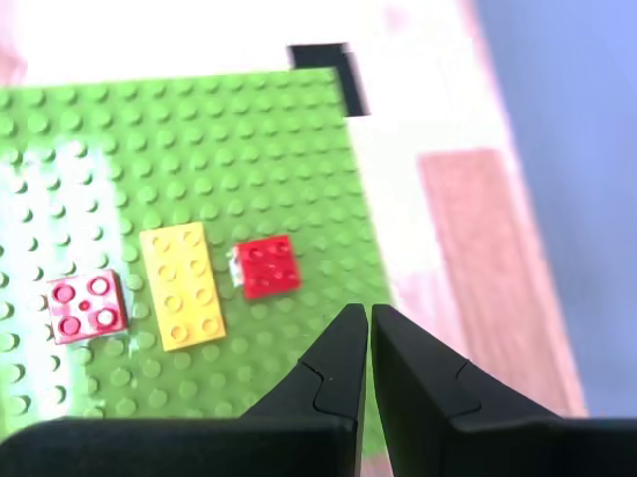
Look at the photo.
Toward the yellow brick at [176, 254] in the image: is the green baseplate moved up or down?
down
Is the yellow brick at [176, 254] thinner than 53 mm across? Answer yes or no.
yes
Seen from the wrist camera, is moving the yellow brick at [176, 254] toward the green baseplate a move to the right or to the left?
left
